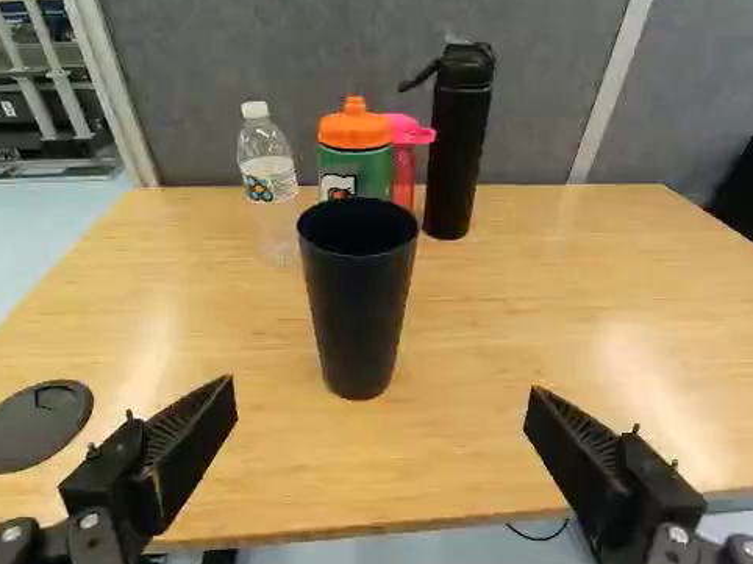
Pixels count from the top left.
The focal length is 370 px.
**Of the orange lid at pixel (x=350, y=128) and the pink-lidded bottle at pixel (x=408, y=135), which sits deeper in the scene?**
the pink-lidded bottle

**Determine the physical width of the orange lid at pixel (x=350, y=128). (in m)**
0.063 m

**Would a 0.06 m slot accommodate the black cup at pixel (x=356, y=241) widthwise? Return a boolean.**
false

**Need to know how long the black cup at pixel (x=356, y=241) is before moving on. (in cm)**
17.4 cm

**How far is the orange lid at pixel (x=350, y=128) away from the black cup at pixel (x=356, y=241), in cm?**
9.9 cm

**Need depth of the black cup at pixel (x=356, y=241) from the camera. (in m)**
0.323 m

